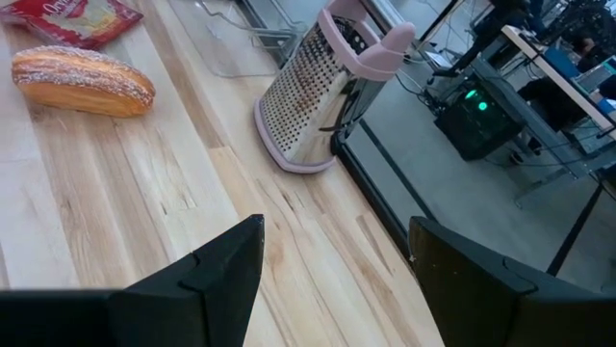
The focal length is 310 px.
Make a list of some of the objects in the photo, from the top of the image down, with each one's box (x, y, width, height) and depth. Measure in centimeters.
- red snack bag: [0, 0, 142, 49], 43.9 cm
- metal box grater: [254, 0, 161, 174], 43.4 cm
- clear plastic container: [169, 0, 138, 77], 62.0 cm
- desk: [0, 0, 443, 346], 32.9 cm
- desk: [501, 26, 115, 179], 240.4 cm
- sugared bread pastry: [12, 46, 143, 72], 34.8 cm
- black computer tower: [435, 80, 91, 81], 259.4 cm

